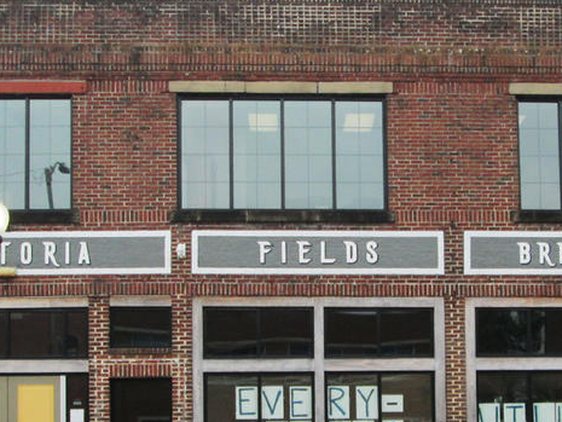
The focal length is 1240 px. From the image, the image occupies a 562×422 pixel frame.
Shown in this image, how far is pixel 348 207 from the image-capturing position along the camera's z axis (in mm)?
20535

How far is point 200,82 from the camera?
20.6m

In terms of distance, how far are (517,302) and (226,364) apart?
4.92 m

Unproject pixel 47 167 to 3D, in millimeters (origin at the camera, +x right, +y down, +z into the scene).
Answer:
(-3817, -707, 20648)

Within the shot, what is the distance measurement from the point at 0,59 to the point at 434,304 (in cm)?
817

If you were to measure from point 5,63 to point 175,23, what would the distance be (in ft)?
9.38

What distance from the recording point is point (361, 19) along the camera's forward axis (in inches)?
822

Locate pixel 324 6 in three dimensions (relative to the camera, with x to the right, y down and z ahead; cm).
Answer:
(74, -342, 2090)

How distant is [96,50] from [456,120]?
19.9 ft

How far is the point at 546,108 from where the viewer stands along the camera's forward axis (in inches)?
825

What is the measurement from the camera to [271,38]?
68.3 ft

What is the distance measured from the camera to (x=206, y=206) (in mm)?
20541

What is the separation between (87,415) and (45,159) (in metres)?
4.25

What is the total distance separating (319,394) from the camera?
65.8ft

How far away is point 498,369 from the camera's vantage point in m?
20.2

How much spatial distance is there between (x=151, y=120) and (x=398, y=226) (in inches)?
174

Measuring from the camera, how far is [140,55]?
67.8 ft

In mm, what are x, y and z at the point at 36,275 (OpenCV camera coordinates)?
(-3927, 1038, 20226)
